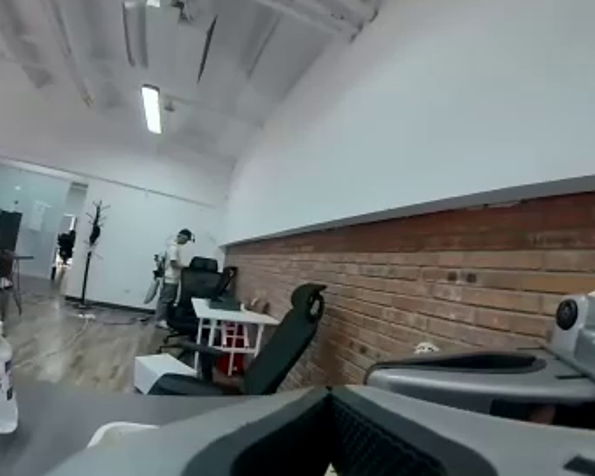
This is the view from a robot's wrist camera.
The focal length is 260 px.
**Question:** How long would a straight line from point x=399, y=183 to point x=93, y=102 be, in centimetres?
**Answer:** approximately 551.2 cm

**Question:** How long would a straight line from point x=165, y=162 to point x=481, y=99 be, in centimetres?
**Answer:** approximately 505.2 cm

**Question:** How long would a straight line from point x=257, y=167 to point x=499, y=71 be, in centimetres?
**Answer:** approximately 284.0 cm

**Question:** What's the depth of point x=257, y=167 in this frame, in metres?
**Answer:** approximately 3.216 m

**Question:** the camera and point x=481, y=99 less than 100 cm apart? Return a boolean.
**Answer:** true

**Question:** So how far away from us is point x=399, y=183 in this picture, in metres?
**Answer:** approximately 0.946 m

